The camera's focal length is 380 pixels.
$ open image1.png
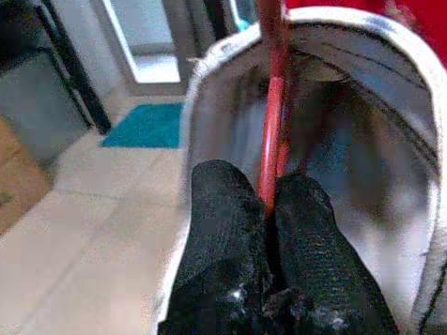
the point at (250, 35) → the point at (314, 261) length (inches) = 2.8
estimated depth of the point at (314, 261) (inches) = 2.5
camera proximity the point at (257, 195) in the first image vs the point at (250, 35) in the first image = point at (257, 195) in the first image
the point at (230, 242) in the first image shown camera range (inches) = 2.5
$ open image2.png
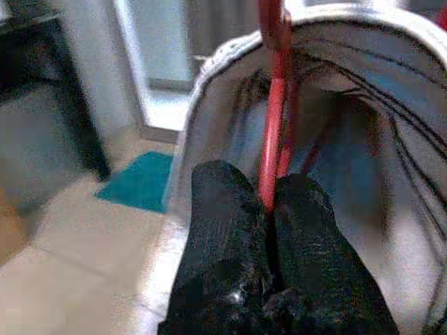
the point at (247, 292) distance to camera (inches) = 2.2
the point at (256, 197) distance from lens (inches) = 3.1
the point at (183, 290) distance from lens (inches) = 2.3
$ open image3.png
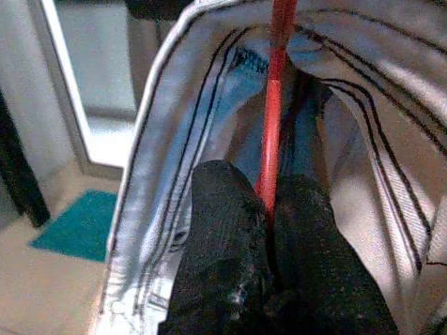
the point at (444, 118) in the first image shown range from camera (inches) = 2.8
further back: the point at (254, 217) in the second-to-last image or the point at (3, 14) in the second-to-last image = point at (3, 14) in the second-to-last image
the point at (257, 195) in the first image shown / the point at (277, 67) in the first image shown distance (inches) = 1.2
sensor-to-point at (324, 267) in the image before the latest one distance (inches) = 2.5
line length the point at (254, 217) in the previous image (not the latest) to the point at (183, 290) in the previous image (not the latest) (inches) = 0.7
